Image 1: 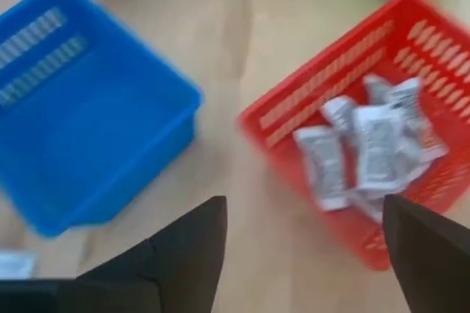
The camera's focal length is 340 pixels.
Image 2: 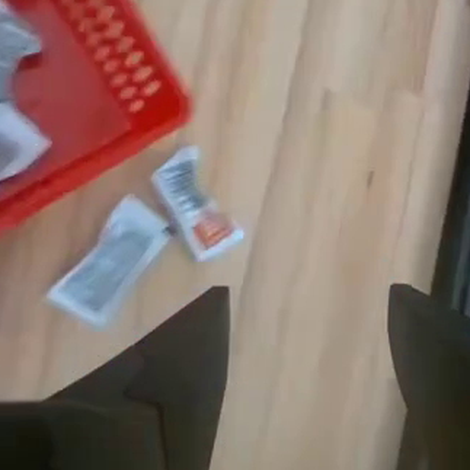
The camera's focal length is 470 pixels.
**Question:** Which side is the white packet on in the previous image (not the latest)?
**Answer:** Right.

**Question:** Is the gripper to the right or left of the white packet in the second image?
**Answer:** Right.

